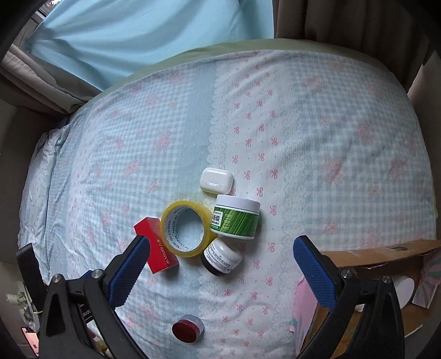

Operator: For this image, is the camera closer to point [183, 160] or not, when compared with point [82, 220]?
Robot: Yep
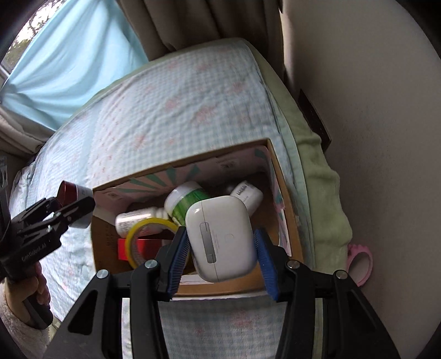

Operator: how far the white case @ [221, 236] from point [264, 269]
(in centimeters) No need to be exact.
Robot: 3 cm
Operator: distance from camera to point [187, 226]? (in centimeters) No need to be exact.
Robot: 11 cm
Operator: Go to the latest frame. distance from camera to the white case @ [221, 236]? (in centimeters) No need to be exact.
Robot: 10 cm
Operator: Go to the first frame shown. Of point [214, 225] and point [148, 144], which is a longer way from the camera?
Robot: Point [148, 144]
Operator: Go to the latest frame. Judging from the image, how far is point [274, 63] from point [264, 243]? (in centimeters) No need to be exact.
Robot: 70 cm
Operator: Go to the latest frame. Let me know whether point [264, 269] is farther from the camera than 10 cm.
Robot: Nope
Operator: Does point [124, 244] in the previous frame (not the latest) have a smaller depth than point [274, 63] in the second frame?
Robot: Yep
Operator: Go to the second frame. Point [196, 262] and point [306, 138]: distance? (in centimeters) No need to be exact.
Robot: 30 cm
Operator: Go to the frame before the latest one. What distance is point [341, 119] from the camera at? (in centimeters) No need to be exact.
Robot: 24 cm
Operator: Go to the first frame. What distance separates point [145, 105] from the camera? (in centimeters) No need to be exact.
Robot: 39 cm
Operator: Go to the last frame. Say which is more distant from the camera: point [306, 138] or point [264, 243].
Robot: Point [306, 138]
